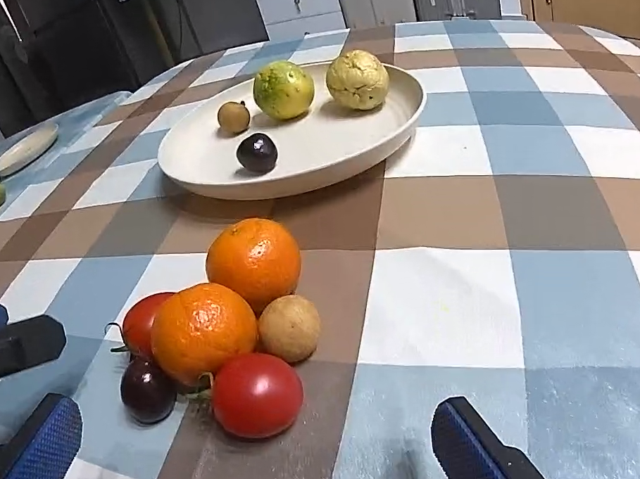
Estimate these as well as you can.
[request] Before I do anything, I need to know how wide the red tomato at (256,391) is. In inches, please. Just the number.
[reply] 1.2
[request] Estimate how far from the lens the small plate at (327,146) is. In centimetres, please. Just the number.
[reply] 28.9
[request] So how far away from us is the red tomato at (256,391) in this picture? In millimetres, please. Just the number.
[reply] 142
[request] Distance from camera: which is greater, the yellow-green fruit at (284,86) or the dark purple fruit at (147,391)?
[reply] yellow-green fruit
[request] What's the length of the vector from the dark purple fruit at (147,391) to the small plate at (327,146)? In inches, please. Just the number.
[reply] 8.2
